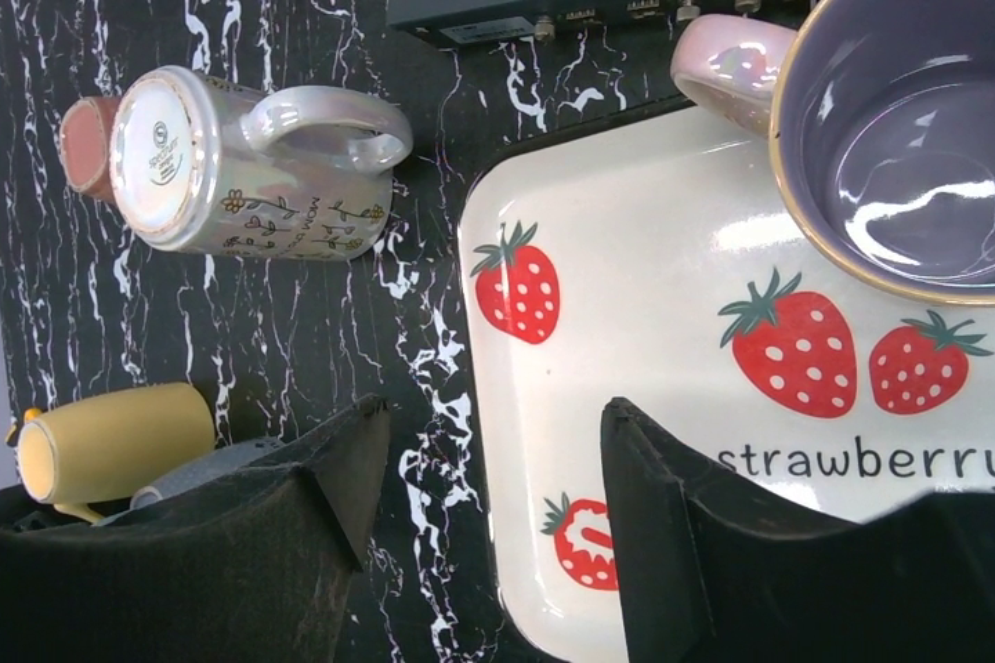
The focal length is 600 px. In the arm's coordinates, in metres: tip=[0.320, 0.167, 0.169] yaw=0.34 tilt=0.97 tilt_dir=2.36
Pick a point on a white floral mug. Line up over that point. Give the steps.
White floral mug: at (250, 173)
Where the gripper would land: (674, 365)
Gap right in the picture ≈ -0.168 m
Gap up in the picture ≈ 0.090 m
Picture right, in the arm's axes = (cos(yaw), sin(yaw)) = (cos(0.34), sin(0.34)) = (0.943, 0.333)
Picture up, in the arm's axes = (-sin(yaw), cos(yaw)) = (-0.333, 0.943)
Move = gap right × picture right + gap up × picture up = -0.168 × (0.943, 0.333) + 0.090 × (-0.333, 0.943) = (-0.188, 0.029) m
New position = tip + move = (0.320, 0.167) + (-0.188, 0.029) = (0.132, 0.196) m
Distance to move = √((-0.188)² + 0.029²) = 0.190 m
Lined up to begin with (within 0.02 m)? 0.190 ≥ 0.02, so no
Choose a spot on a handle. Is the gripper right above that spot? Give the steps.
Handle: at (303, 107)
Where the gripper would land: (674, 365)
Gap right in the picture ≈ -0.138 m
Gap up in the picture ≈ 0.117 m
Picture right, in the arm's axes = (cos(yaw), sin(yaw)) = (cos(0.34), sin(0.34)) = (0.943, 0.333)
Picture up, in the arm's axes = (-sin(yaw), cos(yaw)) = (-0.333, 0.943)
Move = gap right × picture right + gap up × picture up = -0.138 × (0.943, 0.333) + 0.117 × (-0.333, 0.943) = (-0.169, 0.064) m
New position = tip + move = (0.320, 0.167) + (-0.169, 0.064) = (0.151, 0.231) m
Distance to move = √((-0.169)² + 0.064²) = 0.181 m
Lined up (within 0.02 m)? 0.181 ≥ 0.02, so no
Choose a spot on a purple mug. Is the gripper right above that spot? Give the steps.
Purple mug: at (925, 104)
Where the gripper would land: (674, 365)
Gap right in the picture ≈ 0.097 m
Gap up in the picture ≈ 0.099 m
Picture right, in the arm's axes = (cos(yaw), sin(yaw)) = (cos(0.34), sin(0.34)) = (0.943, 0.333)
Picture up, in the arm's axes = (-sin(yaw), cos(yaw)) = (-0.333, 0.943)
Move = gap right × picture right + gap up × picture up = 0.097 × (0.943, 0.333) + 0.099 × (-0.333, 0.943) = (0.059, 0.126) m
New position = tip + move = (0.320, 0.167) + (0.059, 0.126) = (0.379, 0.293) m
Distance to move = √(0.059² + 0.126²) = 0.139 m
Lined up (within 0.02 m)? 0.139 ≥ 0.02, so no
